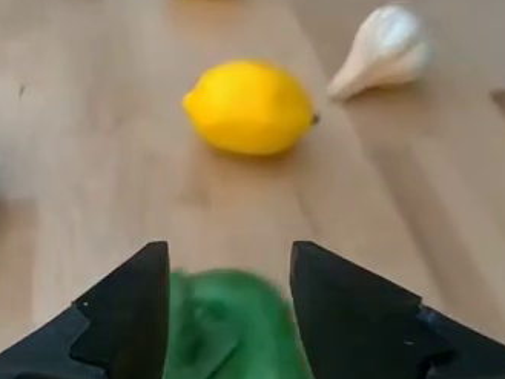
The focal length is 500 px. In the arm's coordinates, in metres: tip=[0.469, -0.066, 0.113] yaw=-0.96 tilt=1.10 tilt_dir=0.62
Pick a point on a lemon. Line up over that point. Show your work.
Lemon: at (246, 105)
Going straight down, the gripper lands at: (227, 351)
Offset right in the image ≈ 0.019 m
Offset up in the image ≈ 0.143 m
Image right, in the arm's axes = (cos(yaw), sin(yaw)) = (cos(-0.96), sin(-0.96)) = (0.574, -0.819)
Image up, in the arm's axes = (-sin(yaw), cos(yaw)) = (0.819, 0.574)
Move = offset right × image right + offset up × image up = 0.019 × (0.574, -0.819) + 0.143 × (0.819, 0.574) = (0.128, 0.067) m
New position = tip + move = (0.469, -0.066) + (0.128, 0.067) = (0.597, 0.001) m
Distance to move = √(0.128² + 0.067²) = 0.144 m
Lined up before moving (within 0.02 m)? 0.144 ≥ 0.02, so no
